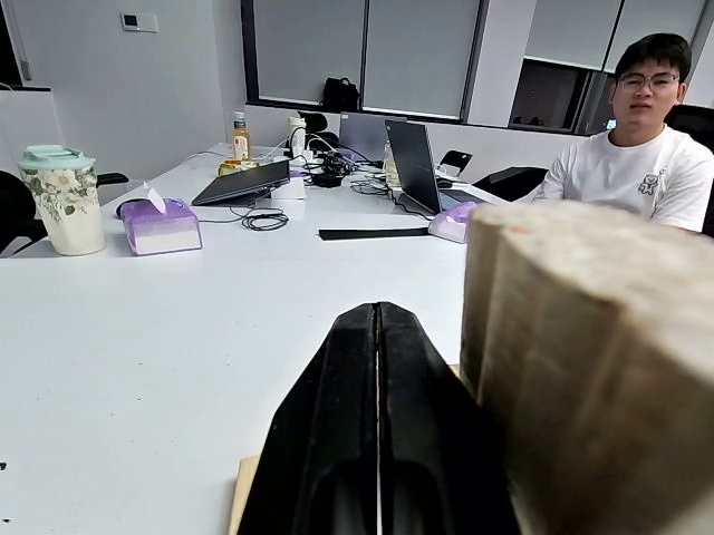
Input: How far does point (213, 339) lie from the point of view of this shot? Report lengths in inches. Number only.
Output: 15
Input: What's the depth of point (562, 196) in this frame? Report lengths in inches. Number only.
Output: 49
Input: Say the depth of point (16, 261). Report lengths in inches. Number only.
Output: 19
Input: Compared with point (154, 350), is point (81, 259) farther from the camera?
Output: Yep.
